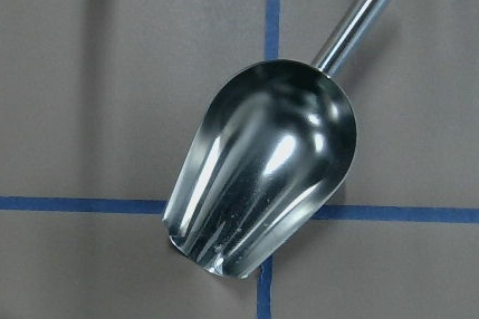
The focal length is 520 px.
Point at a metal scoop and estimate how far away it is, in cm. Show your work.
Location: (270, 154)
Edges: (241, 72), (355, 127)
Span in the image = √((355 − 241)² + (127 − 72)²) = 127 px
True span ≈ 7.9 cm
Depth = focal length × true span ÷ span in the image = 520 × 7.9 ÷ 127 = 32.3 cm
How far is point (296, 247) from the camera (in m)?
0.360
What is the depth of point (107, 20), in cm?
38.7
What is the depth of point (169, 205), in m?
0.351
